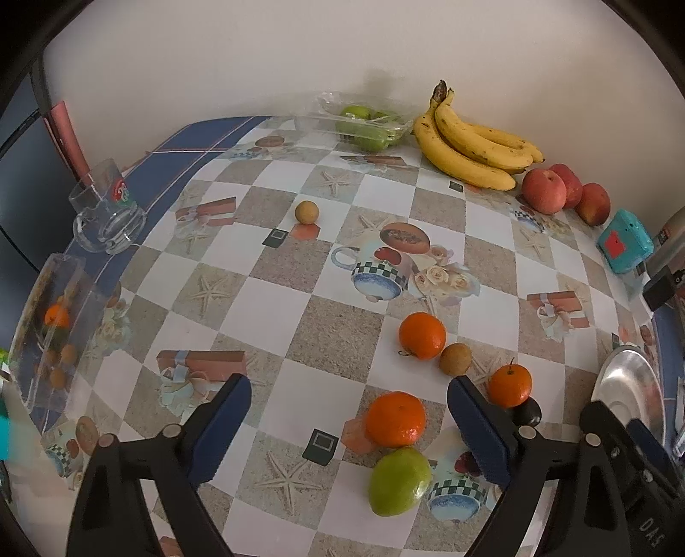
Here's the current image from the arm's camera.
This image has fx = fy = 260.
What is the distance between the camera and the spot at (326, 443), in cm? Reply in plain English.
Its depth is about 17 cm.
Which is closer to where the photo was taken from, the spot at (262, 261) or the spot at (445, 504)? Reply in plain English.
Pretty sure it's the spot at (445, 504).
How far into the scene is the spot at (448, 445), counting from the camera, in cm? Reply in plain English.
About 17 cm from the camera.
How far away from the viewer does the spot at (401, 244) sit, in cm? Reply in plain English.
The spot at (401, 244) sits about 26 cm away.
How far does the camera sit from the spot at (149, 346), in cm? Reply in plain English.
The depth is 20 cm.
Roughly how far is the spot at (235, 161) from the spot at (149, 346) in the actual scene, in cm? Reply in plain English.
It's about 28 cm.
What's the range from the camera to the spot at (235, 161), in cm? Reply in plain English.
32 cm or so.
